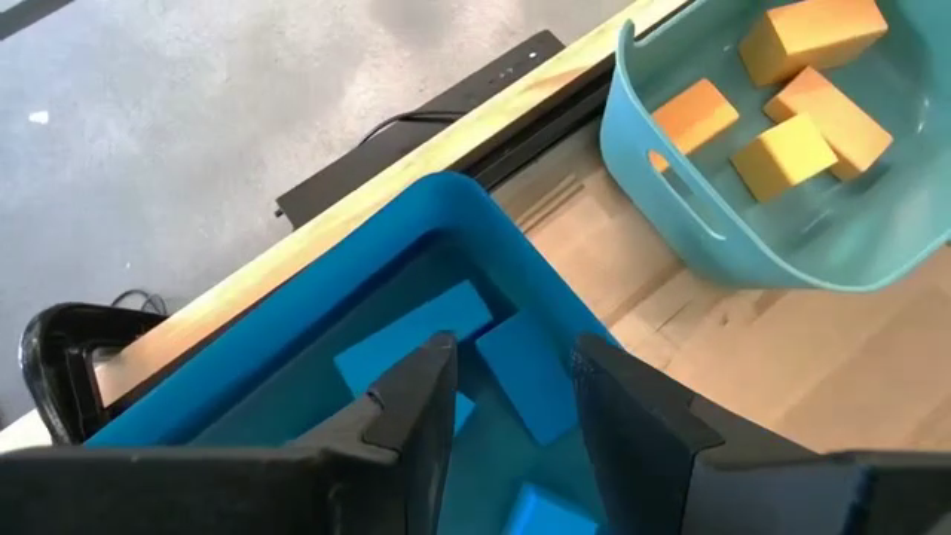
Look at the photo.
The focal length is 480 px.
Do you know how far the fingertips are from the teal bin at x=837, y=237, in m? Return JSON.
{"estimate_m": 0.237}
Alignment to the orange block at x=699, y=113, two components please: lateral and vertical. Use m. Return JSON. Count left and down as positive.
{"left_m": -0.107, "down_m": -0.048}
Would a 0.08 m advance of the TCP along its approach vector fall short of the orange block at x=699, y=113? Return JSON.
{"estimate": true}
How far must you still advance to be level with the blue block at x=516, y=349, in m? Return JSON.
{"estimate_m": 0.102}
